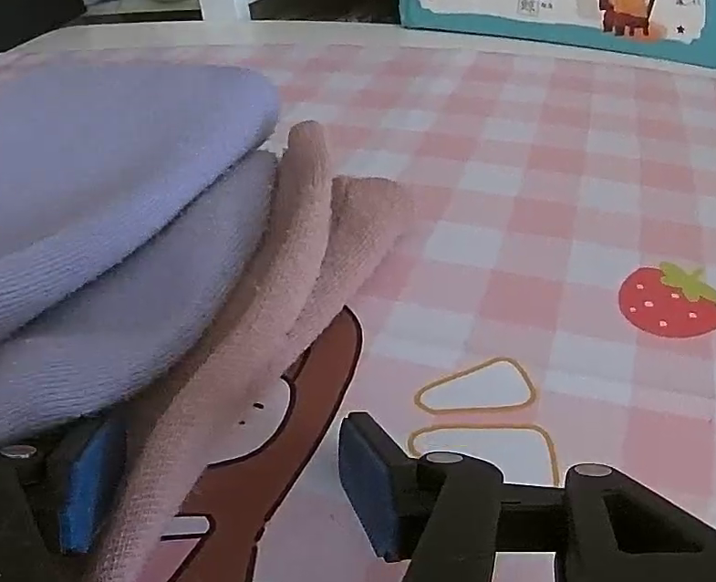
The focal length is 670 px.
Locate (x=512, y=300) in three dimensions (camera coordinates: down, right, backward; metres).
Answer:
(0.003, 0.050, -0.218)

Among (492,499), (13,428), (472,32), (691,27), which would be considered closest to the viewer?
(492,499)

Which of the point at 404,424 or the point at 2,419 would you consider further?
the point at 404,424

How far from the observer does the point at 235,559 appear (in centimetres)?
14.5

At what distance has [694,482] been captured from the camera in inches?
6.09

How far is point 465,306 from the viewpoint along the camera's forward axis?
8.54 inches

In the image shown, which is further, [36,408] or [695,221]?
[695,221]

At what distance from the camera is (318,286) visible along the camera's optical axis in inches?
7.90

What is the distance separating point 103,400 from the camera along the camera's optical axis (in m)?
0.14

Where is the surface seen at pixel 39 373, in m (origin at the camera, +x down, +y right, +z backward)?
(0.019, -0.068, -0.136)

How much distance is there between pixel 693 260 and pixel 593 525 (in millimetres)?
183

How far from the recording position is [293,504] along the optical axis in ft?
0.51

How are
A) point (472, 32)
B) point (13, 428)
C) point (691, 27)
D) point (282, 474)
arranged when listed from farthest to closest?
point (472, 32)
point (691, 27)
point (282, 474)
point (13, 428)

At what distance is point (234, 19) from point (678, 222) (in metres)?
0.43

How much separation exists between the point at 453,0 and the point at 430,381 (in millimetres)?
351

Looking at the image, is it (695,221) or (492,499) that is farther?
(695,221)

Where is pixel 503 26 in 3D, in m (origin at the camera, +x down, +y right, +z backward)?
(-0.180, 0.106, -0.443)

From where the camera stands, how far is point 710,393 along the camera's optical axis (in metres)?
0.18

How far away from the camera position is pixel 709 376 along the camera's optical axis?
0.18 meters

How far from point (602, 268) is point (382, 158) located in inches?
4.70

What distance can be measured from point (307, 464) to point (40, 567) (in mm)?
108

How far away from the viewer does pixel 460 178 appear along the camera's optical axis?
0.28 metres
